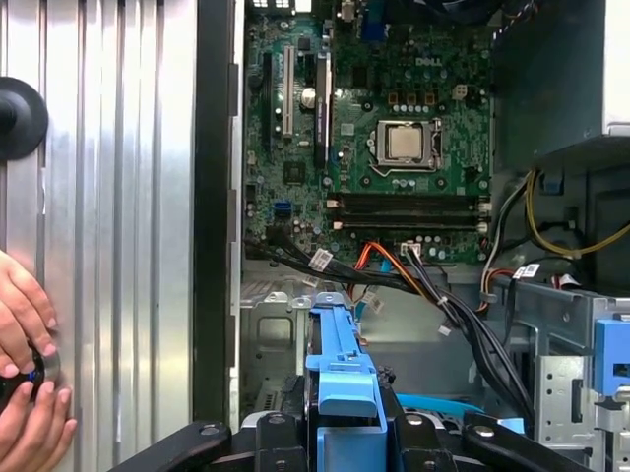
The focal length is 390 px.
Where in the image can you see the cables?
(463,325)

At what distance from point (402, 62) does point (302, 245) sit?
20.7 centimetres

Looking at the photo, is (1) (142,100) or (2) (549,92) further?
(1) (142,100)

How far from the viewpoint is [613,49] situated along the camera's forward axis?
0.814 ft

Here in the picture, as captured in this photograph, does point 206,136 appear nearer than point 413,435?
No

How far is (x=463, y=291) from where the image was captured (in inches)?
15.84

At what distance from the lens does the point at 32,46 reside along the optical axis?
1.299 feet

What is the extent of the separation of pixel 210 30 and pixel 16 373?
1.146 ft

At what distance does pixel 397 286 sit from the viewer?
1.105 ft

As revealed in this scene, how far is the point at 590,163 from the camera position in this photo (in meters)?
0.344

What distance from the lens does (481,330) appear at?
32.3cm

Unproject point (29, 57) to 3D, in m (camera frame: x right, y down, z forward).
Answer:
(-0.292, -0.189, 0.396)

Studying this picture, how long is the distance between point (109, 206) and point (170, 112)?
0.116 metres

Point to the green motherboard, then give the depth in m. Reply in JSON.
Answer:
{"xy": [395, 128], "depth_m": 0.384}

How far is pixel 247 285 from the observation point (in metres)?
0.349

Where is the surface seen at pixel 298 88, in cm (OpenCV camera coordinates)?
(-1.4, -15.0, 37.9)

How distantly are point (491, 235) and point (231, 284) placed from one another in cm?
28.1

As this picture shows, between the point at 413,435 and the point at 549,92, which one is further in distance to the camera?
the point at 549,92

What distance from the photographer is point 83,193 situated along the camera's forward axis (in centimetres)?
40.0
